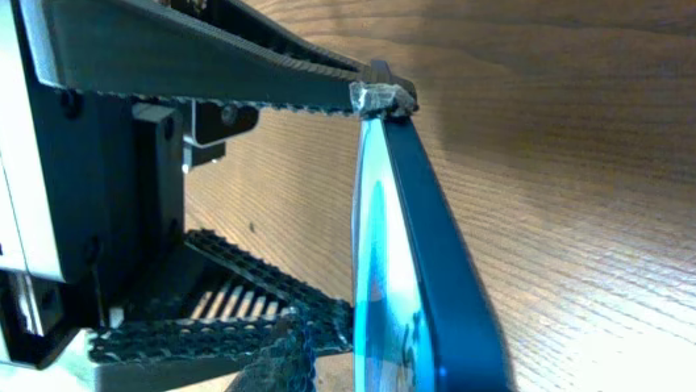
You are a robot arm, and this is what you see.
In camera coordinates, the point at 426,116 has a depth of 24.1 centimeters.
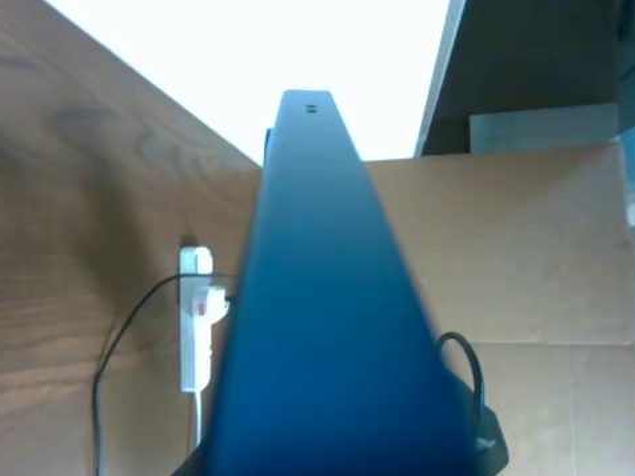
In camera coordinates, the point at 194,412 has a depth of 64.2 centimeters.
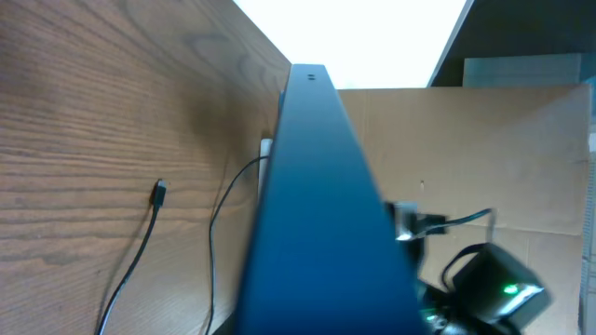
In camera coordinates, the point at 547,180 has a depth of 83.1 centimeters.
